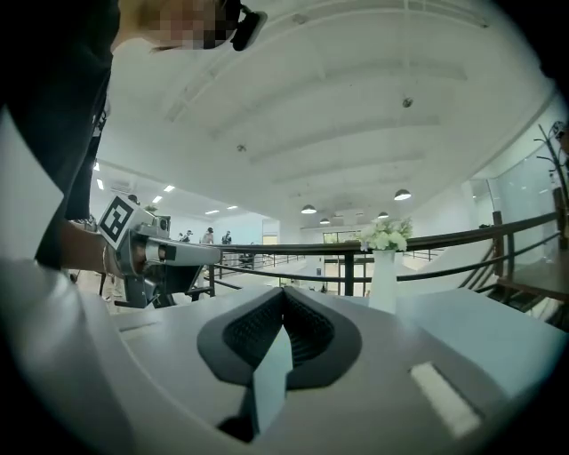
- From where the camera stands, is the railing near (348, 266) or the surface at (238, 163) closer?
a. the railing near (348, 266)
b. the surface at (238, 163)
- a. the railing near (348, 266)
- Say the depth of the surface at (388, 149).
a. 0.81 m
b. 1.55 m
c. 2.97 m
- c. 2.97 m
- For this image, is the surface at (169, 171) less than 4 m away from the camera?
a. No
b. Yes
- b. Yes
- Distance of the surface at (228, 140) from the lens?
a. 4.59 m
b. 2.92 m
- b. 2.92 m
